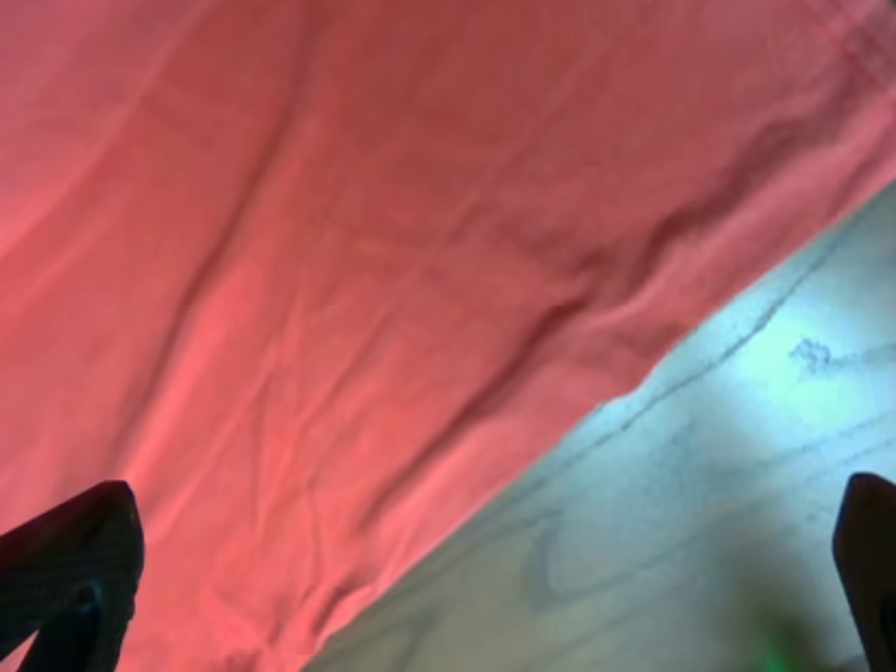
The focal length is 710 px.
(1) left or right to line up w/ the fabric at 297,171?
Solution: Left
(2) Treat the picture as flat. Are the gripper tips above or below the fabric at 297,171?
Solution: Below
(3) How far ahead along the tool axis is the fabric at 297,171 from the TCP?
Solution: 17.3 cm
